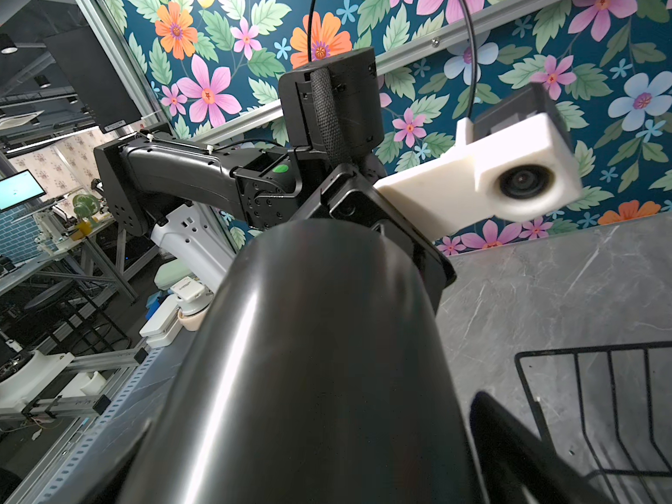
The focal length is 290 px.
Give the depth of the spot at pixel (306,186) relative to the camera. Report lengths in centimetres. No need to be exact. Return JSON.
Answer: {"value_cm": 24}
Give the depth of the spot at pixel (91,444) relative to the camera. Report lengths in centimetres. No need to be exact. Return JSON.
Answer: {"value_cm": 58}
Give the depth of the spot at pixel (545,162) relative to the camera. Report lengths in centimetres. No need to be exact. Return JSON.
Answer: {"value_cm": 12}
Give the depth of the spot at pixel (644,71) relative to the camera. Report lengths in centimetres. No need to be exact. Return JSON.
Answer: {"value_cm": 49}
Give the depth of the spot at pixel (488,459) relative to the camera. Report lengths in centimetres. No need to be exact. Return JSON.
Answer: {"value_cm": 8}
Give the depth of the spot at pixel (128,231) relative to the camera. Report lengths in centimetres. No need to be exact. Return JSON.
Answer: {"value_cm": 38}
